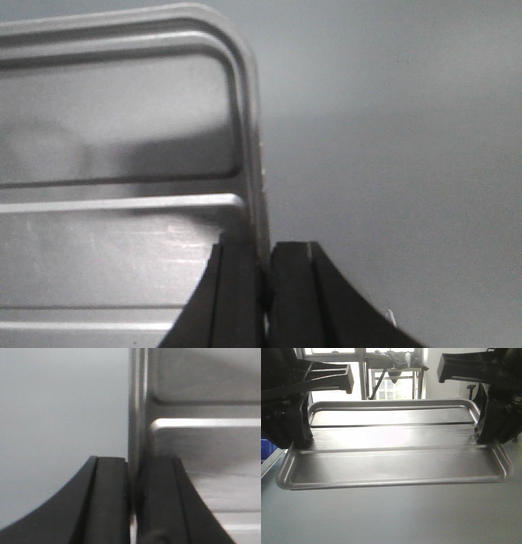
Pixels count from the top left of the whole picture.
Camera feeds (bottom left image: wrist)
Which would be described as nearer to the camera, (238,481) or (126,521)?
(126,521)

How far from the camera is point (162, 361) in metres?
0.126

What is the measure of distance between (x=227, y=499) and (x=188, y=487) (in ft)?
0.191

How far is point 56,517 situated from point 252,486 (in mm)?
93

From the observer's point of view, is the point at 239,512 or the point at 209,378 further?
the point at 239,512

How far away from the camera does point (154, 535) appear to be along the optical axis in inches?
3.07

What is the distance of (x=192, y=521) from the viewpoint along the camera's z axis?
8.3 cm

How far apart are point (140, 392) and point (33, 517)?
2.50 inches

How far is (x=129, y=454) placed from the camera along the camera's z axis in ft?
0.413

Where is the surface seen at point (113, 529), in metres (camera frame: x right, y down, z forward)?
(-0.004, 0.020, 0.087)

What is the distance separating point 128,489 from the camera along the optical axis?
0.350ft

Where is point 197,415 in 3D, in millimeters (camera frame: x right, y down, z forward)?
(27, -12, 134)

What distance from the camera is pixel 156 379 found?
5.03 inches

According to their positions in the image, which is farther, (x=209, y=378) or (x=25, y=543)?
(x=209, y=378)

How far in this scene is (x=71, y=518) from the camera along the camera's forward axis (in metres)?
0.080

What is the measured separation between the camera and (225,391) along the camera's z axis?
0.128 m
